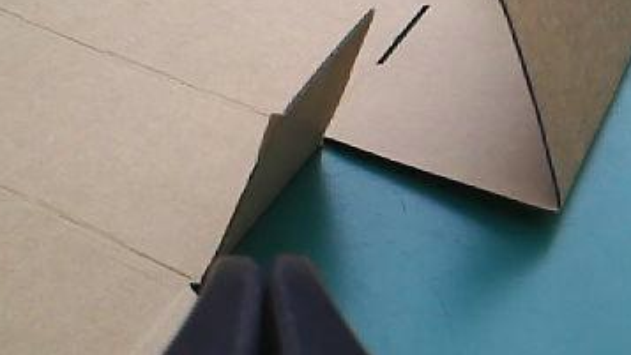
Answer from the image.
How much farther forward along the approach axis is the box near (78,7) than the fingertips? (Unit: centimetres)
34.3 cm
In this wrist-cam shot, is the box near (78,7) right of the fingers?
nope
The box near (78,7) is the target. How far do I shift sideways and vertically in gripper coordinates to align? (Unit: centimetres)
left by 9.4 cm and down by 5.0 cm
